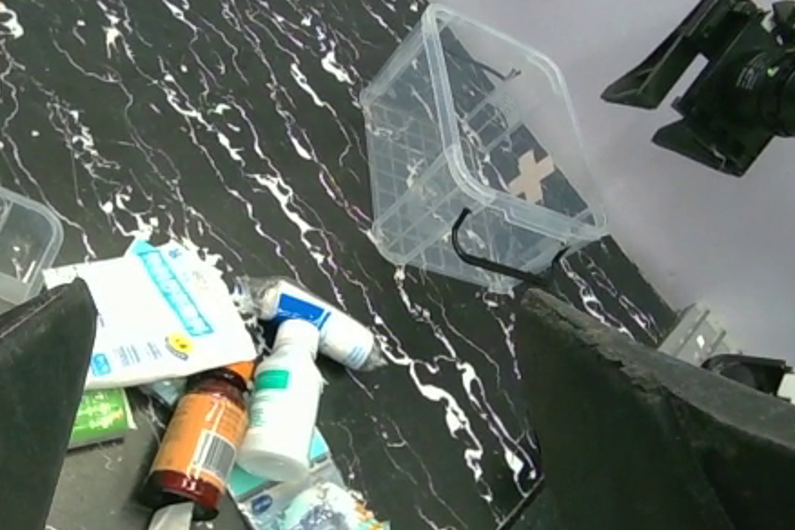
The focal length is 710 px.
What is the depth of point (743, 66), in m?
0.489
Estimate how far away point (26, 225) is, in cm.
45.1
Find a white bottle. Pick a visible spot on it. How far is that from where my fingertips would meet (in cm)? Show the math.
Where the fingertips would meet: pixel (299, 302), depth ≈ 14.9 cm
White bottle: pixel (287, 383), depth ≈ 44.6 cm
Forward = object depth - fingertip depth = 44.6 - 14.9 = 29.7 cm
Right of the fingertips ≈ -1.1 cm
Down from the fingertips ≈ 8.9 cm
Total distance = √(forward² + right² + down²) = √(29.7² + (-1.1)² + 8.9²) = 31.0 cm
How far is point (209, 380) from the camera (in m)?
0.431
